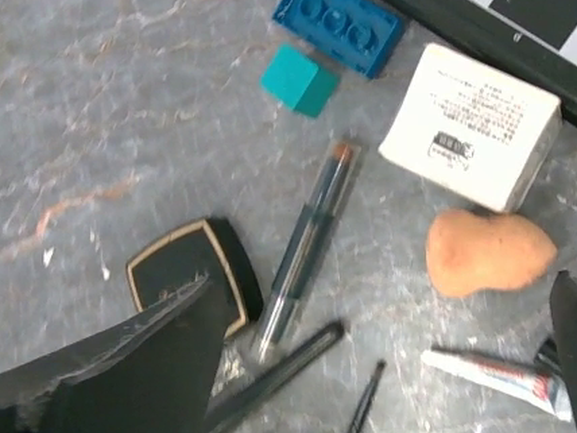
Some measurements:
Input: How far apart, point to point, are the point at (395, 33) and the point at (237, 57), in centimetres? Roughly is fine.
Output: 10 centimetres
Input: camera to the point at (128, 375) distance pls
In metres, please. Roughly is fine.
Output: 0.10 metres
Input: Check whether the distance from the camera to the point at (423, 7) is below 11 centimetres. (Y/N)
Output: N
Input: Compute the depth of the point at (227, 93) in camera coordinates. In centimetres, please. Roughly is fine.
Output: 34 centimetres
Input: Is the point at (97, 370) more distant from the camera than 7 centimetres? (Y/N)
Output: Y
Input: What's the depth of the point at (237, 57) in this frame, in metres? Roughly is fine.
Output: 0.33 metres
